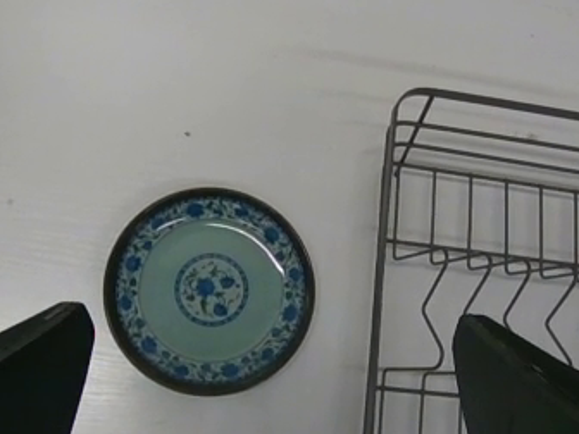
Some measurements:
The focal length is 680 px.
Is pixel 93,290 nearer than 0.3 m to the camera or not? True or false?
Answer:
False.
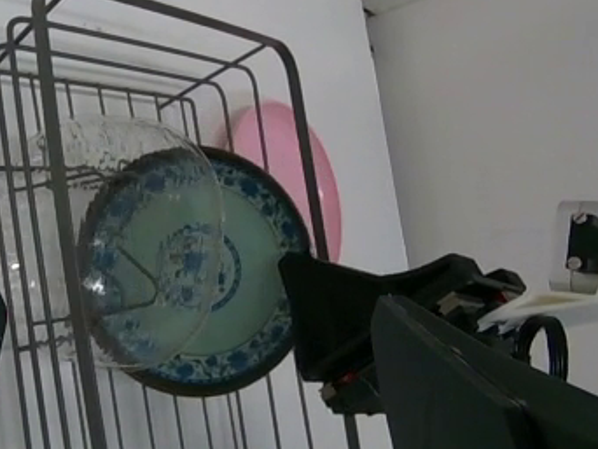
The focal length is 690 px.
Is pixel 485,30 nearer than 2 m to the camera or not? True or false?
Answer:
True.
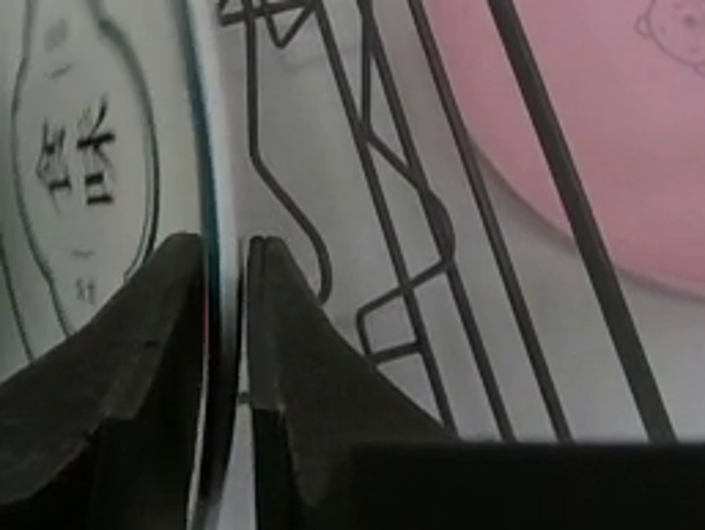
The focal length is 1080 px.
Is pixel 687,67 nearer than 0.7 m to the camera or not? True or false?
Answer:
True.
